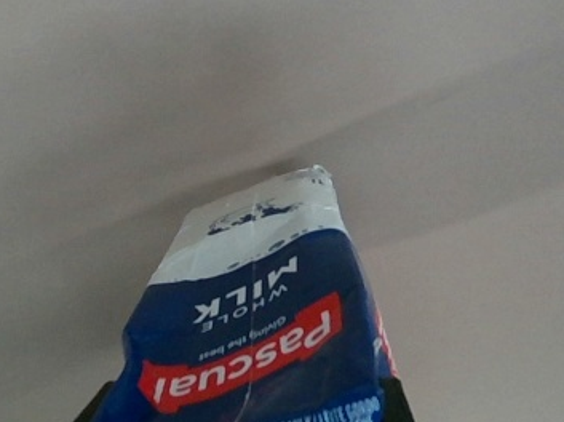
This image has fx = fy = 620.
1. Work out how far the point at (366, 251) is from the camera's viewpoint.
It's about 38.1 cm away.
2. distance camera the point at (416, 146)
About 35.5 cm.
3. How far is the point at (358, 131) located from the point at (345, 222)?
approx 5.7 cm
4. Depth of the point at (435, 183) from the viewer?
Somewhere near 36.5 cm.
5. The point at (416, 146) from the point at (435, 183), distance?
I get 2.7 cm.
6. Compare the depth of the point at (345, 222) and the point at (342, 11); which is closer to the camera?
Looks like the point at (342, 11).
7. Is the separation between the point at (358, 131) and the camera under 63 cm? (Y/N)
Y.
